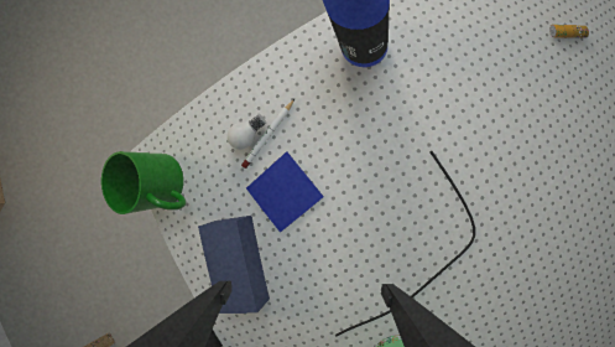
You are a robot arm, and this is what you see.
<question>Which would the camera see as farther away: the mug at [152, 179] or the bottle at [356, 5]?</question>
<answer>The mug.</answer>
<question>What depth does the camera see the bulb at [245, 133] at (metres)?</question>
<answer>0.375 m.</answer>
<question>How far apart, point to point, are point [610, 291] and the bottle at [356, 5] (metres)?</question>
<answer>0.528 m.</answer>
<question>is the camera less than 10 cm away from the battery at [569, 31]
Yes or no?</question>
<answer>No.</answer>
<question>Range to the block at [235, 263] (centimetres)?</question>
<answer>36.4 cm.</answer>
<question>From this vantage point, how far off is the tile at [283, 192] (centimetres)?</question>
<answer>39.1 cm.</answer>
